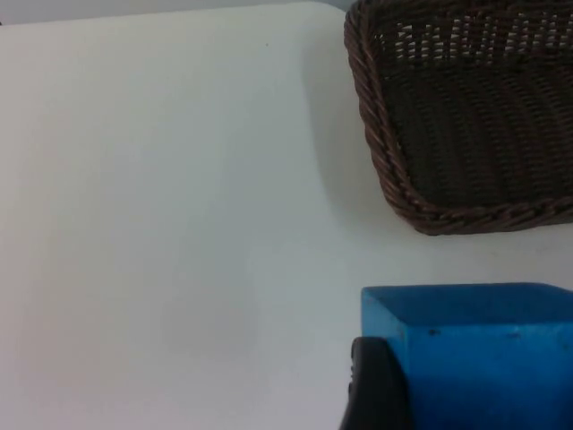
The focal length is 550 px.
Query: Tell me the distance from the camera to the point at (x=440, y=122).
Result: ~16.5 inches
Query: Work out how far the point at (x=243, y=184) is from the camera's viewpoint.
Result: ~16.0 inches
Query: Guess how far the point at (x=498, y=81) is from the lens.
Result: ~17.5 inches
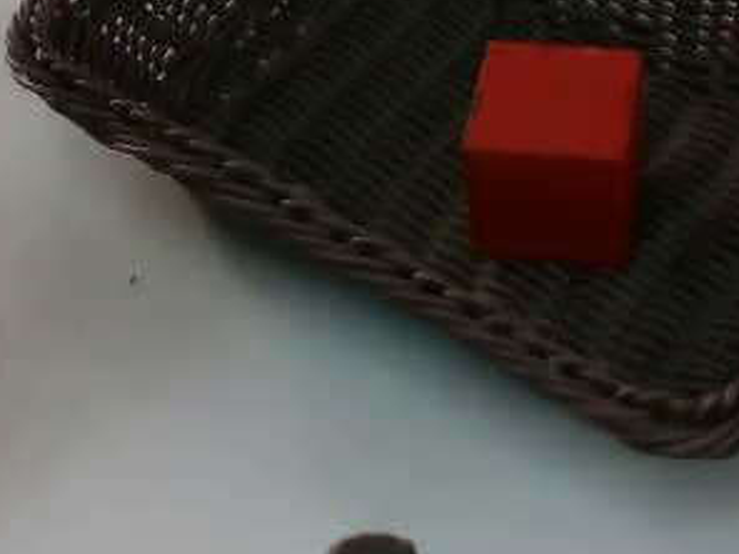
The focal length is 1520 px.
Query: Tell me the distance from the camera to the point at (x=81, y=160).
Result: ~21.7 inches
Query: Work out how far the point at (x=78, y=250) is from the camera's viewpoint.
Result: ~20.6 inches
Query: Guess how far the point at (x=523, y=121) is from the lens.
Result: ~18.0 inches
